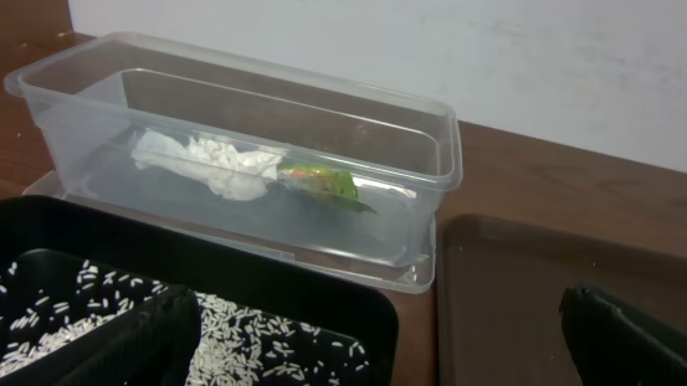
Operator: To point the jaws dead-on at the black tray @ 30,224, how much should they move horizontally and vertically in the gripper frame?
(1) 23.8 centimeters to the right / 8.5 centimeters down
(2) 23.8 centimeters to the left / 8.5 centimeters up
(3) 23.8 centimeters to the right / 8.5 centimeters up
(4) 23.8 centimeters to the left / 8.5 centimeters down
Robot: (4)
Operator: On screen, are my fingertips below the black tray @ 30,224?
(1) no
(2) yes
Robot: (2)
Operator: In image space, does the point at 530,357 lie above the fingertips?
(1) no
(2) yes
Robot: (1)
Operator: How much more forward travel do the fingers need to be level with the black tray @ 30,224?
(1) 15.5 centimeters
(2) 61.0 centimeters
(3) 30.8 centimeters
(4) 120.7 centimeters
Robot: (1)
